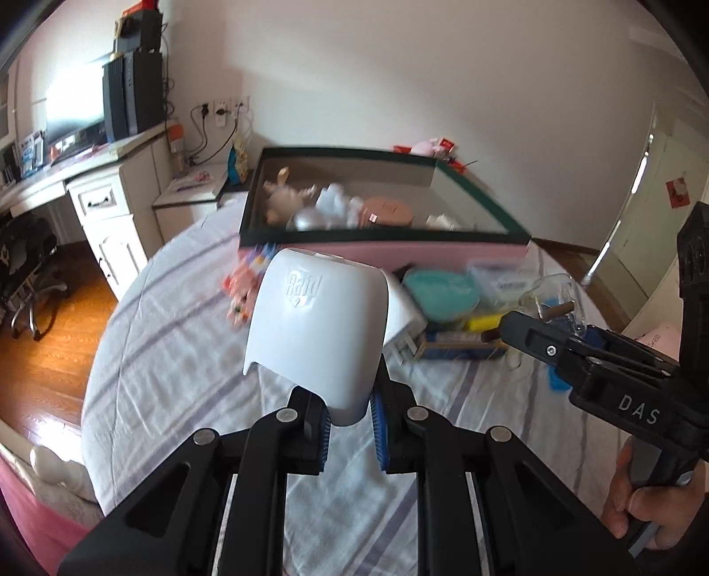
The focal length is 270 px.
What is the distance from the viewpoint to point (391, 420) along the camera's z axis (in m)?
0.07

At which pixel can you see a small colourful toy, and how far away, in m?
[244, 284], 0.170 m

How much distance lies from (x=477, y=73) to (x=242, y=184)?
53.27 inches

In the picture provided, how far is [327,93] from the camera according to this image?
1.02 m

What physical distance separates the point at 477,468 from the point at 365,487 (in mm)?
85

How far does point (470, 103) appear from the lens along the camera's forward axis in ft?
3.62

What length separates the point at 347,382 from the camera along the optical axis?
0.276ft

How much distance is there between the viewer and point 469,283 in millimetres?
215

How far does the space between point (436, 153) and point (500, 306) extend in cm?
127.7

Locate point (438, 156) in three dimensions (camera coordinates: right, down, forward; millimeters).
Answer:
(466, -689, 1218)

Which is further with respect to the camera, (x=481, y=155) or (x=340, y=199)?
(x=481, y=155)

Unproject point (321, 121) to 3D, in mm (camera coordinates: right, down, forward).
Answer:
(-123, -811, 1118)

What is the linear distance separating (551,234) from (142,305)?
2600 millimetres

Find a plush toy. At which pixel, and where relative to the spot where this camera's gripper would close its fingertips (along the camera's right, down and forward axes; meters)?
[284,197], offset (-0.063, -0.129, 0.126)

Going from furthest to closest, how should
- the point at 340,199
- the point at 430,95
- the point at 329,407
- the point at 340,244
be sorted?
the point at 430,95
the point at 340,199
the point at 340,244
the point at 329,407

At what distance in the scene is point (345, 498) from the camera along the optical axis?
114 millimetres

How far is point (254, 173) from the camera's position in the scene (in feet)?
0.85

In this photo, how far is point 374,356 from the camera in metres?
0.09

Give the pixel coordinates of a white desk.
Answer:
(111, 195)

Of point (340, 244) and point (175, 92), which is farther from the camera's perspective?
point (175, 92)
